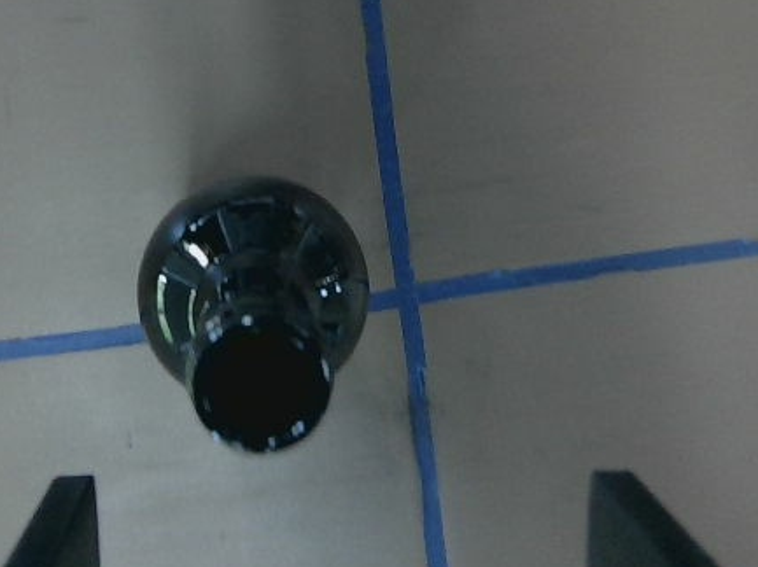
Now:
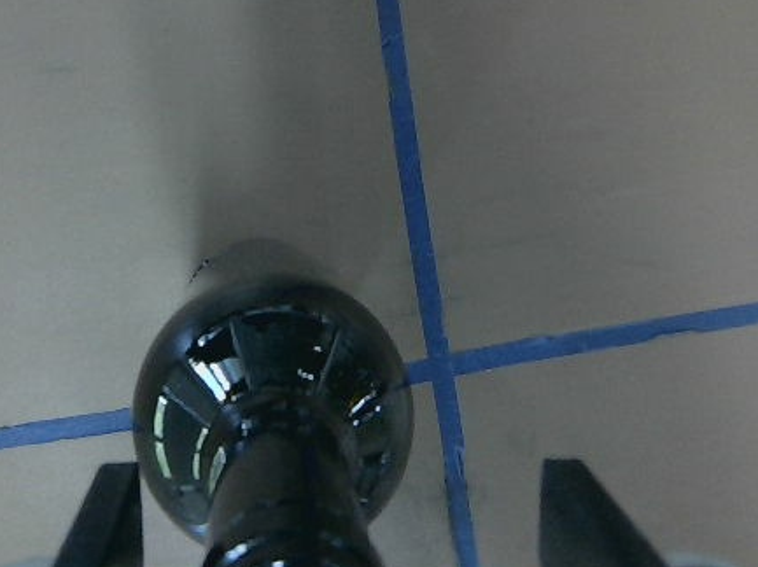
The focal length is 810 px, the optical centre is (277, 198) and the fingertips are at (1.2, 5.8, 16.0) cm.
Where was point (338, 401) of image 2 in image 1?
[309, 269]
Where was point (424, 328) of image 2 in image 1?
[393, 260]
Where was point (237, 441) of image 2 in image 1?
[220, 294]
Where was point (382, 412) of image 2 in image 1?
[342, 293]
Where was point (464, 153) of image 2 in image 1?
[432, 104]
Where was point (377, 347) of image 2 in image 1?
[344, 242]
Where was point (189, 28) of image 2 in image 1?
out of view
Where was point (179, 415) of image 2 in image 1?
[176, 291]
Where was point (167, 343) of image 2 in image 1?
[164, 234]
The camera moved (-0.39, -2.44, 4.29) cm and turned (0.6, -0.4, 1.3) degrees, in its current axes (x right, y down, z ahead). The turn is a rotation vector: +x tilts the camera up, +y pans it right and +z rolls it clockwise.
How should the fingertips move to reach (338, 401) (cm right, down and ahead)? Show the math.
In image 1: (309, 269)
Lens distortion: small
Corrected for the turn = (309, 269) rotated by (-0.6, 0.4, -1.3) degrees = (316, 277)
Parallax in y = 277 − 401 = -124 px
Pixels from centre = 277 − 198 = 79 px
Depth = (focal length × move down − pixels from centre × move ahead) / parallax = (810 × (-2.44) − 79 × 4.29) / (-124) = (-1976.4 − 338.91) / (-124) = -2315.31 / (-124) = 18.7 cm
Right of the camera = (x − centre x) × depth / focal length = (338 − 277) × 18.7 / 810 = 1.4 cm
Down from the camera = (y − centre y) × depth / focal length = (401 − 198) × 18.7 / 810 = 4.7 cm
From the fingertips = (right, down, depth) − fingertips = (1.4, 4.7, 18.7) − (1.2, 5.8, 16.0) = (0.2, -1.1, 2.7) cm
Between the fingers? no
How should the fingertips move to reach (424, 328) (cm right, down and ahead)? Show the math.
In image 1: (393, 260)
Lens distortion: small
Corrected for the turn = (393, 260) rotated by (-0.6, 0.4, -1.3) degrees = (400, 266)
Parallax in y = 266 − 328 = -62 px
Pixels from centre = 266 − 198 = 68 px
Depth = (focal length × move down − pixels from centre × move ahead) / parallax = (810 × (-2.44) − 68 × 4.29) / (-62) = (-1976.4 − 291.72) / (-62) = -2268.12 / (-62) = 36.6 cm
Right of the camera = (x − centre x) × depth / focal length = (424 − 277) × 36.6 / 810 = 6.6 cm
Down from the camera = (y − centre y) × depth / focal length = (328 − 198) × 36.6 / 810 = 5.9 cm
From the fingertips = (right, down, depth) − fingertips = (6.6, 5.9, 36.6) − (1.2, 5.8, 16.0) = (5.4, 0.1, 20.6) cm
Between the fingers? no
